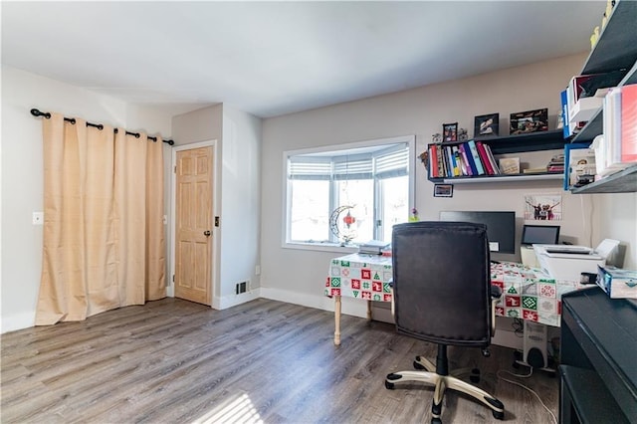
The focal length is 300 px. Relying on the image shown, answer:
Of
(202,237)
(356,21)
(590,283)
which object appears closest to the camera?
(590,283)

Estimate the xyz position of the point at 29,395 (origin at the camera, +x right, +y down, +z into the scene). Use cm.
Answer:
(-179, 114, 183)

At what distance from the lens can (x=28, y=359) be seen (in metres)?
2.27

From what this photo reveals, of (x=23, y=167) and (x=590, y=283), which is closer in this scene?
(x=590, y=283)

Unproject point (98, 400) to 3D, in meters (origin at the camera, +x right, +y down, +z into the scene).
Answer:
(-1.34, 1.15, 1.80)

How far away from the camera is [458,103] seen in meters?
2.88

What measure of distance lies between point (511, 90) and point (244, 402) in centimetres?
325

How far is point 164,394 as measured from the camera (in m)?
1.87

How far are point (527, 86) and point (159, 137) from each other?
4.15 metres

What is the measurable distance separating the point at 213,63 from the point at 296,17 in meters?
1.01

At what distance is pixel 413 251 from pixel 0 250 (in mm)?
3658

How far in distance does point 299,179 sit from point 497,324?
2.81 meters

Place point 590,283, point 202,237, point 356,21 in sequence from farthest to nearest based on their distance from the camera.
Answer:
point 202,237
point 356,21
point 590,283

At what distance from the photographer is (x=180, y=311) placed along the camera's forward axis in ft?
11.4

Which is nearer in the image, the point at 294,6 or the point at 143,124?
the point at 294,6

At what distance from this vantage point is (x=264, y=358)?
236cm

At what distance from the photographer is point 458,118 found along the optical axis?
2.87 meters

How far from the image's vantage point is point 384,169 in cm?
367

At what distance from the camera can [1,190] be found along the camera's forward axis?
2736 millimetres

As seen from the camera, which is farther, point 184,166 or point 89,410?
point 184,166

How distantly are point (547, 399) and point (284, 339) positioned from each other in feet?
6.44

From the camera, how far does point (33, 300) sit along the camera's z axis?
2.93 meters

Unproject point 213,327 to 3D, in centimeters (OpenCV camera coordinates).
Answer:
(-106, 117, 298)
